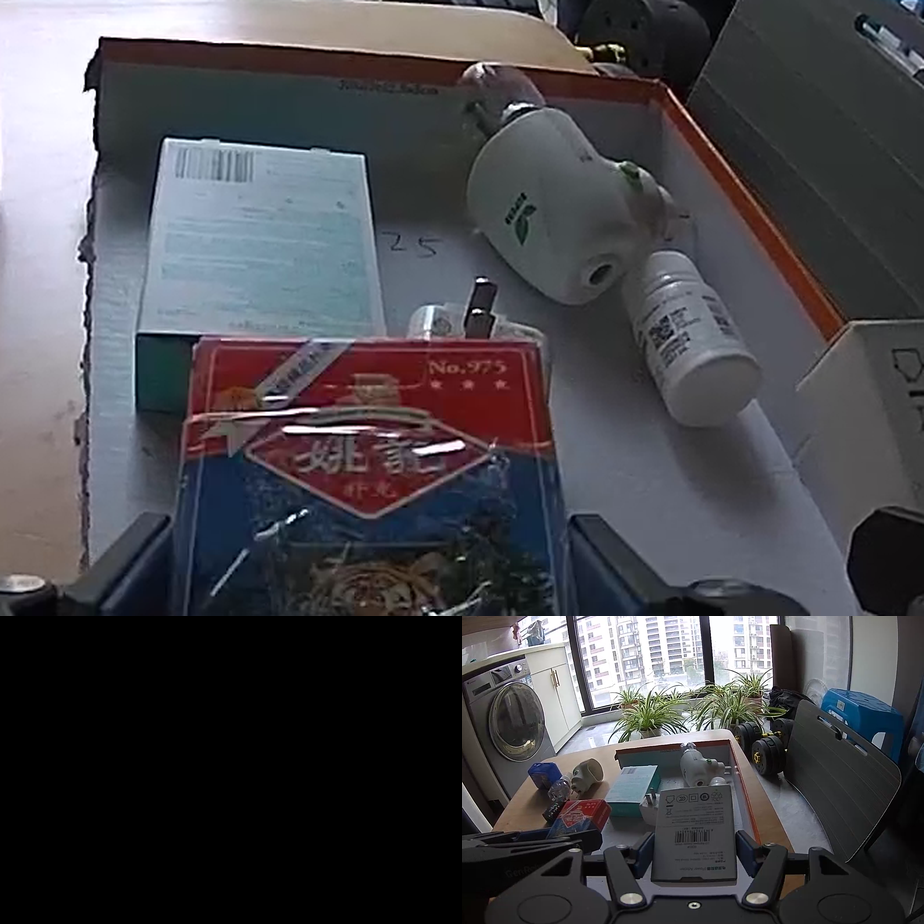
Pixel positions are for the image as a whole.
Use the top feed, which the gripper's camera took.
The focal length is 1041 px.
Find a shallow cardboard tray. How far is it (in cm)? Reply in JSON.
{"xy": [760, 218], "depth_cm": 33.9}
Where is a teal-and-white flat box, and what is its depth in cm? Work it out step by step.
Position in the image: (260, 248)
Opposite edges: (145, 275), (380, 280)
Span in the image = √((380 − 145)² + (280 − 275)²) = 235 px
Real span ≈ 6.7 cm
Distance from the camera = focal length × real span / span in the image = 1041 × 6.7 / 235 = 29.7 cm
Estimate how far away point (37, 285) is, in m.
0.32
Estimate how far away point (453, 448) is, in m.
0.15
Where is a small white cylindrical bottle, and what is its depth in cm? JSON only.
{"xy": [696, 347], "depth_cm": 30.4}
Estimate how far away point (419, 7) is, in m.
0.54
